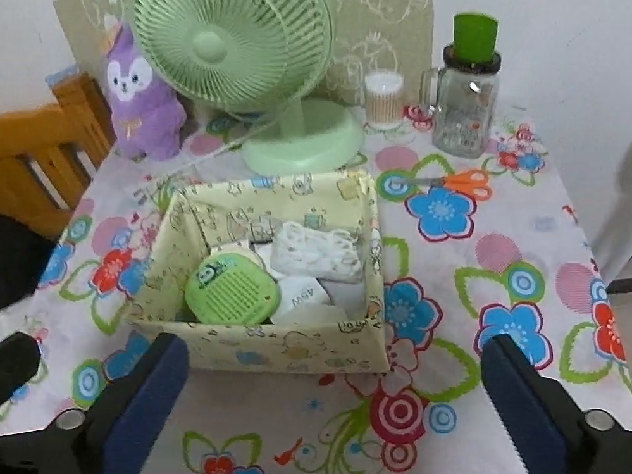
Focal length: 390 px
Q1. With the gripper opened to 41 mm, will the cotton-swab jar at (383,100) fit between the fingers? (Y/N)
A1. N.

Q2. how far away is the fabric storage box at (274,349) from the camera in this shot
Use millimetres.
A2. 277 mm.

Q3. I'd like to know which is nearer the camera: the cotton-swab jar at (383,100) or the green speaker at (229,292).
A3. The green speaker.

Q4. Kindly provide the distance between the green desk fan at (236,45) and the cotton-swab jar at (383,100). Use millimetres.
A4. 252 mm.

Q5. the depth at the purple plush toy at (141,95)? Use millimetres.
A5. 492 mm.

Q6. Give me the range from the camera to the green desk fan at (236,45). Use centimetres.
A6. 31.5 cm.

